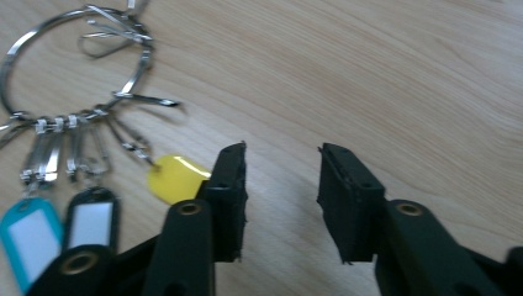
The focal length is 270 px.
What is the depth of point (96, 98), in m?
0.146
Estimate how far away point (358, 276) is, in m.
0.112
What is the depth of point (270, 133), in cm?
13.9
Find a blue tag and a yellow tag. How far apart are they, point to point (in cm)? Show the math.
Blue tag: pixel (24, 232), depth ≈ 11.3 cm
Yellow tag: pixel (175, 178), depth ≈ 12.6 cm
Difference across the image ≈ 6.4 cm
Depth difference = 12.6 - 11.3 = 1.3 cm
Distance = √(difference across the image² + depth difference²) = √(6.4² + 1.3²) = 6.5 cm
